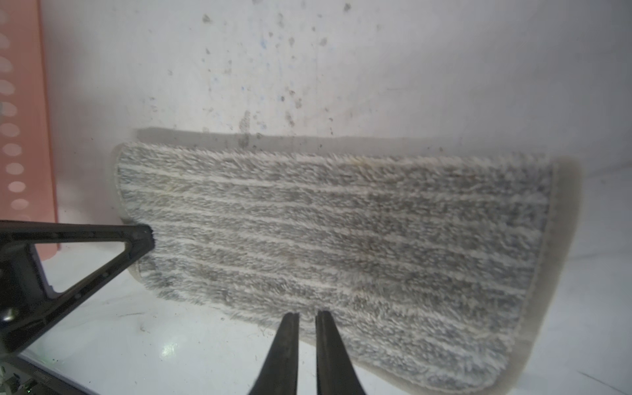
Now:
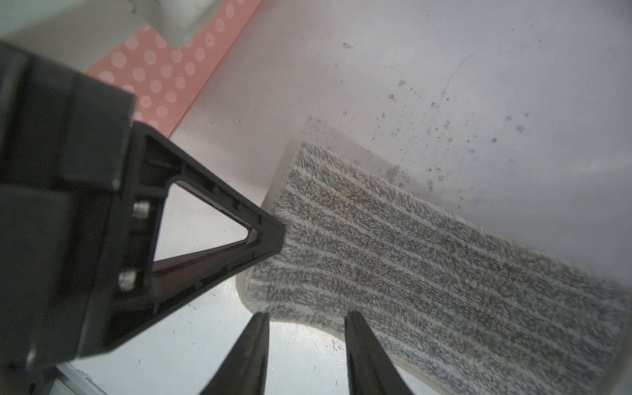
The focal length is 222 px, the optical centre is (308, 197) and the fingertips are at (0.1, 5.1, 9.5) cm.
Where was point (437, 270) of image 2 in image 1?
[302, 228]
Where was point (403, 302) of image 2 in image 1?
[279, 274]
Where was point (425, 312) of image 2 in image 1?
[306, 278]
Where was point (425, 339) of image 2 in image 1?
[313, 307]
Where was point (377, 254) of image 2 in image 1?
[233, 231]
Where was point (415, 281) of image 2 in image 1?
[284, 248]
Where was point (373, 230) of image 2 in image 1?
[216, 210]
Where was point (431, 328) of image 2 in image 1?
[320, 293]
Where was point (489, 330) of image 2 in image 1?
[378, 279]
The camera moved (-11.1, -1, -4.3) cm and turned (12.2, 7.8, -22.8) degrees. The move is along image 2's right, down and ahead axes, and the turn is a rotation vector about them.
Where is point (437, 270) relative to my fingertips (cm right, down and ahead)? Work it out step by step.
In image 1: (302, 228)
Lens distortion: small
Without the rotation = (302, 228) rotated by (-12.2, -7.8, 22.8) degrees = (249, 267)
Shift in x = 249 - 437 = -188 px
Pixels from centre = 249 - 308 = -59 px
Depth = (focal length * move right - pixels from centre * move ahead) / shift = (222 * (-11.1) - (-59) * (-4.3)) / (-188) = (-2464.2 - 253.7) / (-188) = -2717.9 / (-188) = 14.5 cm
Right of the camera: about 8.5 cm
Down from the camera: about 4.4 cm
Offset = (right, down, depth) - fingertips = (8.5, 4.4, 14.5) - (0.1, 5.1, 9.5) = (8.4, -0.7, 5.0) cm
Would closing now pinch that exact spot? no
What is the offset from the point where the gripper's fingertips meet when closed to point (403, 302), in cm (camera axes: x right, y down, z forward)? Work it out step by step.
In image 1: (279, 274)
Lens distortion: small
Without the rotation = (279, 274) rotated by (-12.2, -7.8, 22.8) degrees = (202, 308)
Shift in x = 202 - 403 = -201 px
Pixels from centre = 202 - 308 = -106 px
Depth = (focal length * move right - pixels from centre * move ahead) / shift = (222 * (-11.1) - (-106) * (-4.3)) / (-201) = (-2464.2 - 455.8) / (-201) = -2920 / (-201) = 14.5 cm
Right of the camera: about 6.2 cm
Down from the camera: about 6.4 cm
Offset = (right, down, depth) - fingertips = (6.2, 6.4, 14.5) - (0.1, 5.1, 9.5) = (6.1, 1.3, 5.0) cm
Would closing now pinch that exact spot? no
